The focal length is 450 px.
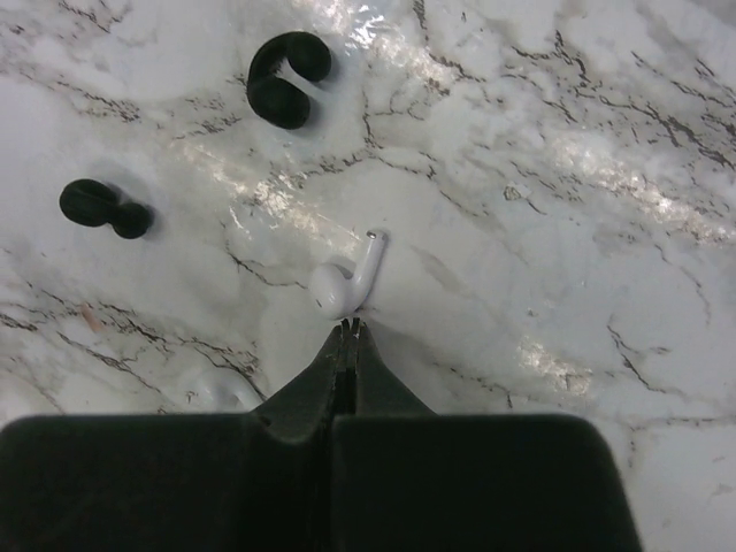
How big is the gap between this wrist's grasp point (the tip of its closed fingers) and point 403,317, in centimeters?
1.8

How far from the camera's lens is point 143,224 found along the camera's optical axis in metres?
0.151

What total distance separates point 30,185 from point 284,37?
112mm

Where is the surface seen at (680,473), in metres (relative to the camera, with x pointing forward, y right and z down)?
(0.146, 0.101, 0.064)

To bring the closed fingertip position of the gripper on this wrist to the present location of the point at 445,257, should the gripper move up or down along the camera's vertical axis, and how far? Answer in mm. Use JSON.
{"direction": "up", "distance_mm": 26}

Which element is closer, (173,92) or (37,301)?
(173,92)

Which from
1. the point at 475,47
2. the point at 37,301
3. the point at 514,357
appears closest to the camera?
the point at 475,47

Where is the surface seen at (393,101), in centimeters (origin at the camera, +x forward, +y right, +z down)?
(13.2, 0.7, -5.2)

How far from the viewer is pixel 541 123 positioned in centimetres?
12.6

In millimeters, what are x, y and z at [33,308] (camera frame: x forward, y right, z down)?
(179, -135, 12)

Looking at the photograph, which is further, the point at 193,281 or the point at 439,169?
the point at 193,281

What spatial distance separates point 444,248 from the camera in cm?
14.1

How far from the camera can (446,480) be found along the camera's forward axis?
0.102 feet

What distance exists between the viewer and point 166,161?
150 millimetres

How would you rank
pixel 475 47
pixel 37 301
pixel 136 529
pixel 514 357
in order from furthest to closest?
pixel 37 301
pixel 514 357
pixel 475 47
pixel 136 529

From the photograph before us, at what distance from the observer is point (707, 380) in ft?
0.447

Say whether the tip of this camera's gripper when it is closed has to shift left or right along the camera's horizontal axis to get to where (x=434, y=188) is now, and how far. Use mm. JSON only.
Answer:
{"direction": "right", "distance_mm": 25}

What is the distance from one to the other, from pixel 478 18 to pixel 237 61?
0.072 meters

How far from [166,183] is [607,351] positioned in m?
0.154

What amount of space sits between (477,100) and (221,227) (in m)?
0.091

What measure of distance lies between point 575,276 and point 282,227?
93 millimetres

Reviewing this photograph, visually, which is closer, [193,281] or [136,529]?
[136,529]

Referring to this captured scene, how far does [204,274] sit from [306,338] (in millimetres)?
43

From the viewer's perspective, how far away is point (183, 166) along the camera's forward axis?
0.491 feet

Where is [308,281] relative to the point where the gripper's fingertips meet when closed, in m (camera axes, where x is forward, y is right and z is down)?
(0.003, -0.015, -0.019)

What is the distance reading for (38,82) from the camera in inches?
5.96

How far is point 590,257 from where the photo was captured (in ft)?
0.436
